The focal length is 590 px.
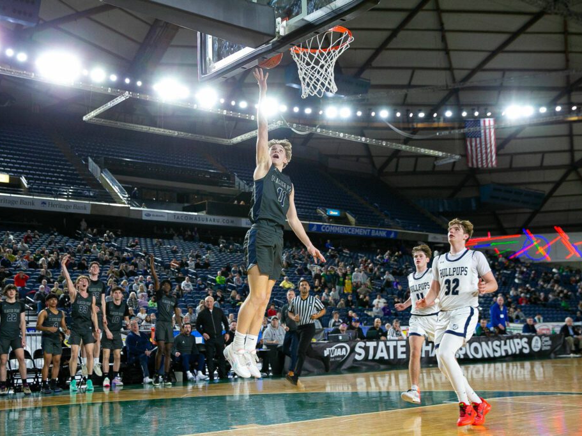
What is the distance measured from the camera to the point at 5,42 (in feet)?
84.2

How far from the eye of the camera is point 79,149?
104 ft

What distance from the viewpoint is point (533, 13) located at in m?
28.0

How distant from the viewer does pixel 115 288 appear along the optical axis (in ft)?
38.8

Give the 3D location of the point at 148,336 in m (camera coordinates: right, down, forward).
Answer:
(-3.28, 2.73, 13.60)

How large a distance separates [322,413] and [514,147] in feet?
115

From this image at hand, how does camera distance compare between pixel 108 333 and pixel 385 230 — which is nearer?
pixel 108 333

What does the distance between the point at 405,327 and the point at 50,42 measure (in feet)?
69.3

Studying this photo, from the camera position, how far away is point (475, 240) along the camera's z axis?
139 ft

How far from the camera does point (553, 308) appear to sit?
28203mm

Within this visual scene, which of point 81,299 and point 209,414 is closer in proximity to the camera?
point 209,414

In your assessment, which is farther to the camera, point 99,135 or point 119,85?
point 99,135

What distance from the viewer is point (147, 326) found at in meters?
15.1

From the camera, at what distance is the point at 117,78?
2602 centimetres

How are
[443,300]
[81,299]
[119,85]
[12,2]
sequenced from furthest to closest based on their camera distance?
[119,85]
[12,2]
[81,299]
[443,300]

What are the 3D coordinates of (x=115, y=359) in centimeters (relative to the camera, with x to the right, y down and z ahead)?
(-344, 276, 1155)

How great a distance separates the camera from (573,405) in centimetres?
753

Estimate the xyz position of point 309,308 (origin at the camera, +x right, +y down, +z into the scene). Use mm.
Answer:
(347, 1694, 11182)

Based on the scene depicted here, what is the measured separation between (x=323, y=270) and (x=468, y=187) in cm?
2067

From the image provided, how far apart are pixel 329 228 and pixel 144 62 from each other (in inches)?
524

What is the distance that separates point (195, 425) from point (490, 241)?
39719 millimetres

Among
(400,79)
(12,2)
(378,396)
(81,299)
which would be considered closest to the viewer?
(378,396)

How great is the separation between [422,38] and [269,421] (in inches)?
1070
